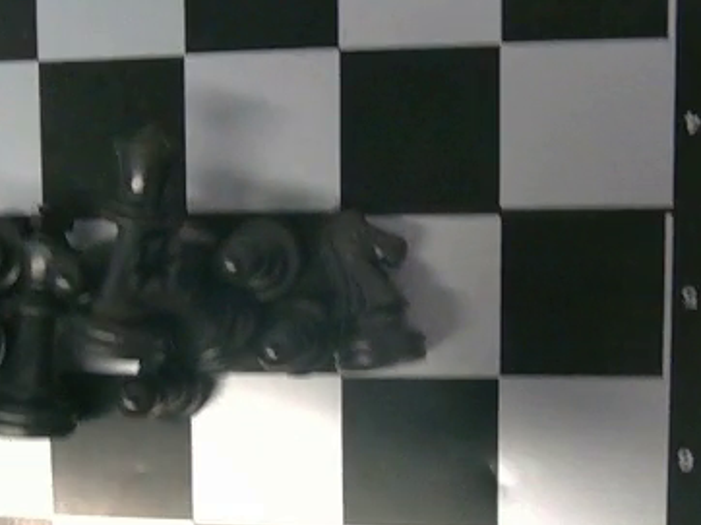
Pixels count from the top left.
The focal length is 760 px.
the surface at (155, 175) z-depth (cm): 13.5
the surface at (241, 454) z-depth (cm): 15.5
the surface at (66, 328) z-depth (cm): 15.9
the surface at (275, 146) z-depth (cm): 15.4
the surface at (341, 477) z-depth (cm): 15.2
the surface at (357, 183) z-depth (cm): 15.2
